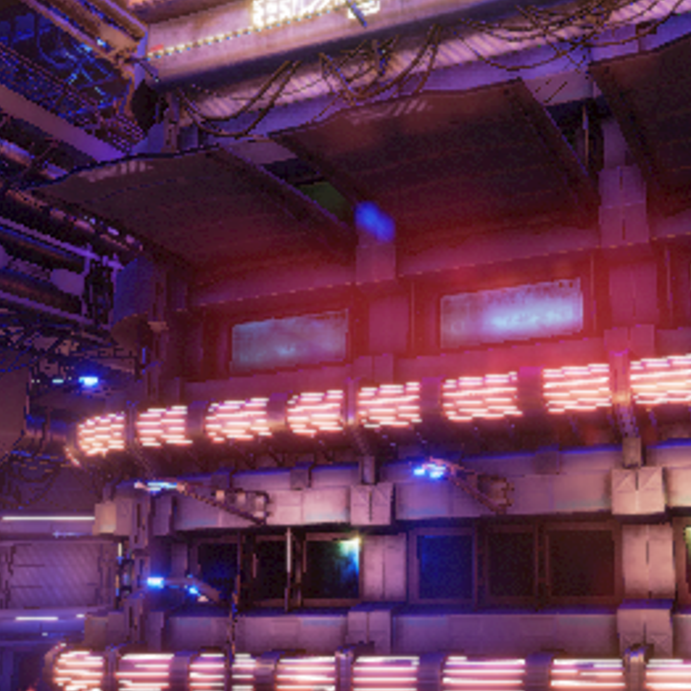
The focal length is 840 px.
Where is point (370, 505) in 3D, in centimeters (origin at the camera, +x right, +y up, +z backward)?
(58, -296, -1577)

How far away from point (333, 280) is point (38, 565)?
111 ft

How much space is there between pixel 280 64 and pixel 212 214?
425 cm

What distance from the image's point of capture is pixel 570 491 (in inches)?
547

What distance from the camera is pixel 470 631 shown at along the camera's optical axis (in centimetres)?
1431

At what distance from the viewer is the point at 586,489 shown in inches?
542

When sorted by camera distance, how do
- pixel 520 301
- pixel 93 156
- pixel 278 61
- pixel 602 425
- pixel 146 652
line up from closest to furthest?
1. pixel 602 425
2. pixel 520 301
3. pixel 146 652
4. pixel 278 61
5. pixel 93 156

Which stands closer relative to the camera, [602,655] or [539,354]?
[602,655]

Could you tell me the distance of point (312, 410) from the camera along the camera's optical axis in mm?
16047

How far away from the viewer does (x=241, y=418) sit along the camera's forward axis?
55.3 feet

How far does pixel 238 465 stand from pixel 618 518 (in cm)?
794

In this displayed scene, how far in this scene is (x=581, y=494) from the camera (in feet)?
45.3

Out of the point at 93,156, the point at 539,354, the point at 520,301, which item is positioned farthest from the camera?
the point at 93,156

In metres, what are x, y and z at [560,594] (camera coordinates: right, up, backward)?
(3.81, -4.41, -14.30)

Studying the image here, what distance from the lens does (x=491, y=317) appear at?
1625cm

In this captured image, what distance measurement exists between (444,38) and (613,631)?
11789mm

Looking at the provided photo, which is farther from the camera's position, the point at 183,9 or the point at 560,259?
the point at 183,9

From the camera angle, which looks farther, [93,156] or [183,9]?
[93,156]

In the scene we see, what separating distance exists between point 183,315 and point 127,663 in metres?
7.08

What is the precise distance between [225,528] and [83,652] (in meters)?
3.65

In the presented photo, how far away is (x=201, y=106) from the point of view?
2016 cm

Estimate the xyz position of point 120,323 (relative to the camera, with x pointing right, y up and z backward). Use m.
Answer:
(-4.80, 0.46, -20.79)

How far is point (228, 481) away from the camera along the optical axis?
57.7 ft
